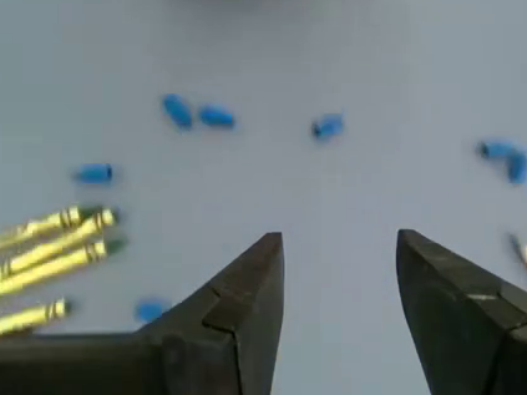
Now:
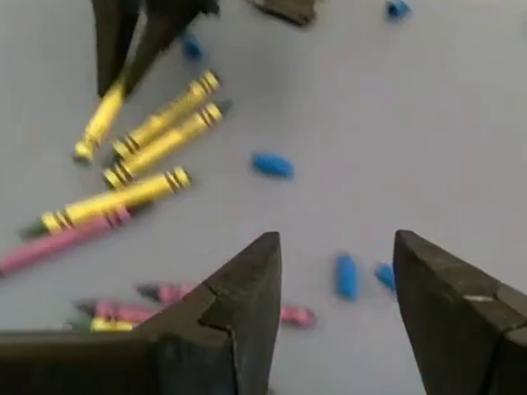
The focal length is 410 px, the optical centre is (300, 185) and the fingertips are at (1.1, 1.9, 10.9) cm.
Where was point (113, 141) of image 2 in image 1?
out of view
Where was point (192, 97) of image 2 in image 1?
[82, 230]
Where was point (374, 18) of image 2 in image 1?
[298, 134]
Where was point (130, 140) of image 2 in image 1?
[7, 265]
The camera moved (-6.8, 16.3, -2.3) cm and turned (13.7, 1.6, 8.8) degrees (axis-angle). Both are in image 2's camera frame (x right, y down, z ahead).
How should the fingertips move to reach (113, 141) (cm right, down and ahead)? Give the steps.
Match in image 1: out of view, so can't triangulate
Depth by eye ~ 24.6 cm
Right of the camera = (x - centre x) * depth / focal length = (113 - 300) * 24.6 / 410 = -11.2 cm
Down from the camera = (y - centre y) * depth / focal length = (141 - 185) * 24.6 / 410 = -2.6 cm
Offset = (right, down, depth) - fingertips = (-11.2, -2.6, 24.6) - (1.1, 1.9, 10.9) = (-12.3, -4.5, 13.7) cm
Between the fingers? no
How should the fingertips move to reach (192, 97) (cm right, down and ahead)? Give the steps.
Match in image 1: (82, 230)
Lens distortion: small
Corrected for the turn = (82, 230) rotated by (-13.7, -1.6, -8.8) degrees = (70, 373)
Disparity in y = 373 - 97 = 276 px
Pixels from centre = 373 - 185 = 188 px
Depth = (focal length * move down - pixels from centre * move ahead) / disparity = (410 * 16.3 - 188 * (-2.3)) / 276 = (6683 - (-432.4)) / 276 = 7115.4 / 276 = 25.8 cm
Right of the camera = (x - centre x) * depth / focal length = (192 - 300) * 25.8 / 410 = -6.8 cm
Down from the camera = (y - centre y) * depth / focal length = (97 - 185) * 25.8 / 410 = -5.5 cm
Offset = (right, down, depth) - fingertips = (-6.8, -5.5, 25.8) - (1.1, 1.9, 10.9) = (-7.9, -7.4, 14.9) cm
Between the fingers? no
